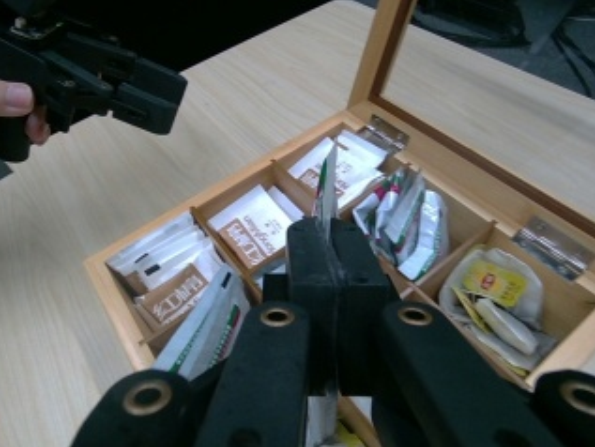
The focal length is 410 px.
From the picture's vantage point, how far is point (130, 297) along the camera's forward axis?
0.276m

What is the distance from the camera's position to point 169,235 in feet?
0.898

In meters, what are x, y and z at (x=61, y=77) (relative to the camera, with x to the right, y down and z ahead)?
(-0.145, -0.089, 0.243)

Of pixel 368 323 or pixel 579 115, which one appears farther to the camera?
pixel 579 115

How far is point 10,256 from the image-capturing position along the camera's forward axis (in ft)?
1.210

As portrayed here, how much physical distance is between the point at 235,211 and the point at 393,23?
17.2 centimetres

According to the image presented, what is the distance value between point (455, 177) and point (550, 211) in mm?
61

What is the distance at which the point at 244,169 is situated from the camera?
30.2 cm

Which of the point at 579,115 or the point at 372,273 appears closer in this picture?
the point at 372,273

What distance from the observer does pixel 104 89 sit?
0.253 metres

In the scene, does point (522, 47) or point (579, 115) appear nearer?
point (579, 115)

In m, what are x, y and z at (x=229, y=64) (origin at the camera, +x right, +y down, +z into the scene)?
(-0.089, -0.210, 0.535)

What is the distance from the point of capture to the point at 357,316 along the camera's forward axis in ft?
0.260

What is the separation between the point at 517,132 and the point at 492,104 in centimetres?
4.9

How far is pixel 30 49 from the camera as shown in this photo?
0.792 ft

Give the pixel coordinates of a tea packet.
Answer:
(323, 196)

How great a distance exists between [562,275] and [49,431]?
1.109ft

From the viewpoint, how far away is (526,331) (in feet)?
0.789
